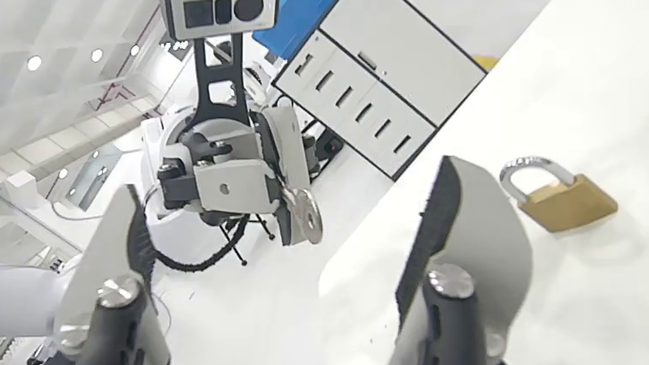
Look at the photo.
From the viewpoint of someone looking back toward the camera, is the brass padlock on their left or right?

left

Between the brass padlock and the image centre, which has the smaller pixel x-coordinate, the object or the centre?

the centre

